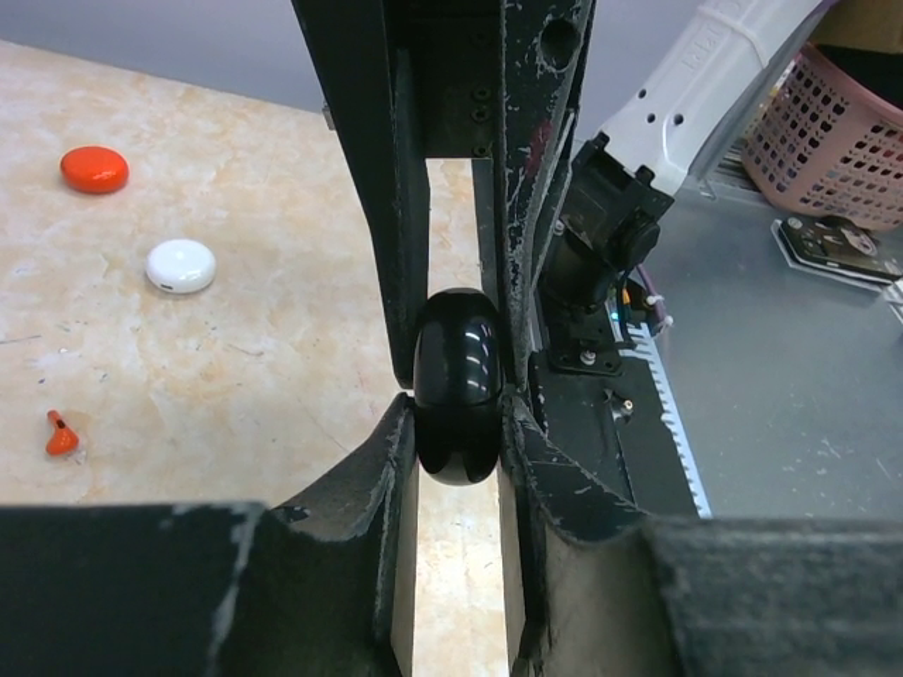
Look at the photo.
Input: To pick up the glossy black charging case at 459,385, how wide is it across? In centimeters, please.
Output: About 1.9 cm, judging by the image.
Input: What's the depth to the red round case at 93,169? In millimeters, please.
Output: I'd estimate 453 mm.
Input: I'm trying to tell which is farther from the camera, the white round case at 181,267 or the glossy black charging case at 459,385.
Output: The white round case is farther.
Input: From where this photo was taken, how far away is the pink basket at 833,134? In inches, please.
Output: Maybe 27.0 in.
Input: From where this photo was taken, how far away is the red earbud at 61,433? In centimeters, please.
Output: Somewhere near 31.9 cm.
